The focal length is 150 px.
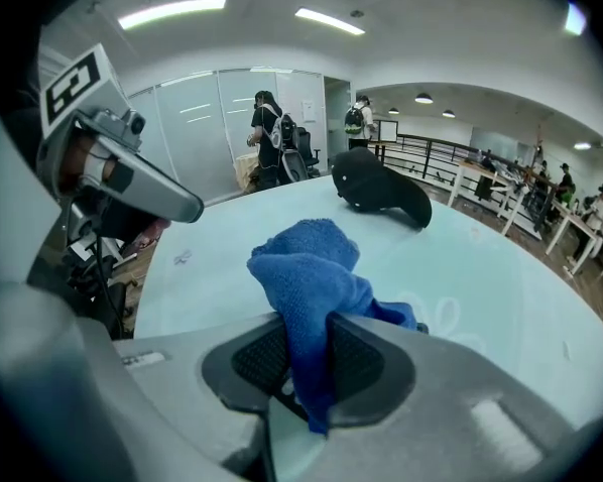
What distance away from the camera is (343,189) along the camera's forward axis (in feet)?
1.06

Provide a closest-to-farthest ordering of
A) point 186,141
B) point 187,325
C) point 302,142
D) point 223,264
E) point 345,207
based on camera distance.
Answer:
point 187,325 < point 223,264 < point 345,207 < point 186,141 < point 302,142

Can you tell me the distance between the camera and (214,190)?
267.6 centimetres

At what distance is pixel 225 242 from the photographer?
31.2 cm

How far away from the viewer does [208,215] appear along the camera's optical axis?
1.421 feet

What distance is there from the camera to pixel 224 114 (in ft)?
6.71

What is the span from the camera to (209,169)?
2.45m

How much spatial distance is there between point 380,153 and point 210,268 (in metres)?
4.34

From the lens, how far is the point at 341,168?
0.30 metres

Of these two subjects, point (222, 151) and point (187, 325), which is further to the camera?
point (222, 151)

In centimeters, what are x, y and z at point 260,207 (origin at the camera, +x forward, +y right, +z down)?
(43.4, -12.0, -9.8)

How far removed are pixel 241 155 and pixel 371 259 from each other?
122.97 inches

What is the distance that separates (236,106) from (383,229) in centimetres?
322.4

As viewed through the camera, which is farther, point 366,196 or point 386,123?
point 386,123

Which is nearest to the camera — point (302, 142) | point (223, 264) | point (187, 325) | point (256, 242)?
point (187, 325)

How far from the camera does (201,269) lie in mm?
253

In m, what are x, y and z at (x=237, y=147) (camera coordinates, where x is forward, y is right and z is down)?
(2.460, -1.210, -1.718)

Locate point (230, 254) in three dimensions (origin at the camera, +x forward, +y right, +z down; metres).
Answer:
(0.280, -0.136, 0.027)

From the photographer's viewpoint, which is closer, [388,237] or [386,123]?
[388,237]

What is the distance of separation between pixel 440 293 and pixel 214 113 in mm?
3367

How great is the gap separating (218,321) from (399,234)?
0.35 m

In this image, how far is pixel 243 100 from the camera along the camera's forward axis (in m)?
2.04

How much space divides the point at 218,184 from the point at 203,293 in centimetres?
308.1
